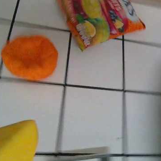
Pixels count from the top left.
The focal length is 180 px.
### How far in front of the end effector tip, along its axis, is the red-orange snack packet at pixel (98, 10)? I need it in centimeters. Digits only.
25

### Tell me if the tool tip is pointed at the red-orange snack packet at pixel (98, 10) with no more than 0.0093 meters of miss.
no

